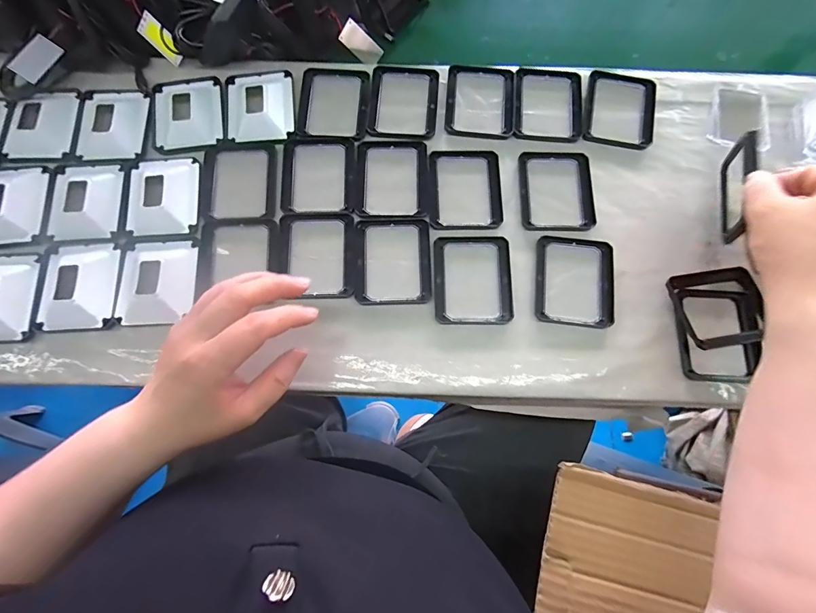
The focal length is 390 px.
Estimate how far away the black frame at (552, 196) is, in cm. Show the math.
Opposite edges: (557, 152), (557, 230)
Physical size ~ 7.4 cm
Size in the image = 230 - 152 = 78 px
Depth = focal length * physical size / size in the image = 390 * 7.4 / 78 = 37.0 cm
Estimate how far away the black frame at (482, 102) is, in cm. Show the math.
Opposite edges: (478, 67), (478, 137)
Physical size ~ 7.0 cm
Size in the image = 137 - 67 = 70 px
Depth = focal length * physical size / size in the image = 390 * 7.0 / 70 = 39.0 cm
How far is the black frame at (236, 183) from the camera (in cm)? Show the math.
Opposite edges: (237, 147), (237, 219)
Physical size ~ 6.9 cm
Size in the image = 219 - 147 = 72 px
Depth = focal length * physical size / size in the image = 390 * 6.9 / 72 = 37.4 cm
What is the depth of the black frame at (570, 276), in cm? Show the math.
Opposite edges: (575, 238), (575, 326)
Physical size ~ 7.8 cm
Size in the image = 326 - 238 = 88 px
Depth = focal length * physical size / size in the image = 390 * 7.8 / 88 = 34.6 cm
